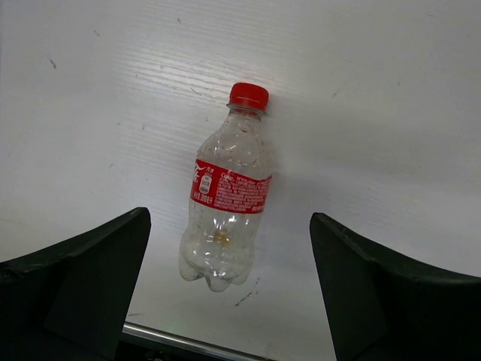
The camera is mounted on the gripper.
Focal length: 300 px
width of the red bottle = 5.6 cm
the red bottle span = 15.8 cm
measured depth of the red bottle = 21.0 cm
